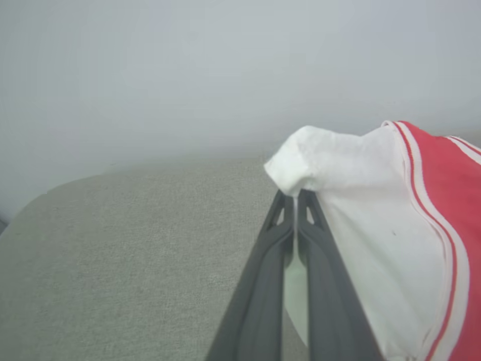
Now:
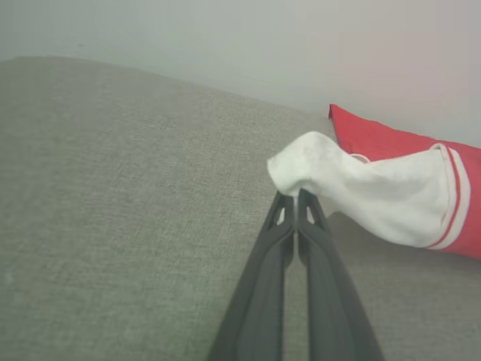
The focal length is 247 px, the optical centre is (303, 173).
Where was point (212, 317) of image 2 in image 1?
[205, 351]
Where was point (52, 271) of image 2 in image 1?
[109, 351]
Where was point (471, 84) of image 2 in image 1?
[403, 69]
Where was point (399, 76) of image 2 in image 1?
[336, 88]
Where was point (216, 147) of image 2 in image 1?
[190, 226]
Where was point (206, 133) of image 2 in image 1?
[181, 217]
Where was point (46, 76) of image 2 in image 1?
[62, 210]
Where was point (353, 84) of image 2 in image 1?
[300, 109]
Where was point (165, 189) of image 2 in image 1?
[161, 274]
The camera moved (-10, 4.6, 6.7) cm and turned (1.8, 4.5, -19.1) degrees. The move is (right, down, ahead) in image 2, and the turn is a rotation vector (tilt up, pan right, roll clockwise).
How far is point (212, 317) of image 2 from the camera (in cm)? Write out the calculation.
Same point in image 1: (205, 351)
Lens distortion: too large to triangulate
Depth by eye ≈ 12.9 cm
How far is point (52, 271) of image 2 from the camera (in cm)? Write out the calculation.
Same point in image 1: (109, 351)
Lens distortion: too large to triangulate
Depth by eye ≈ 12.2 cm
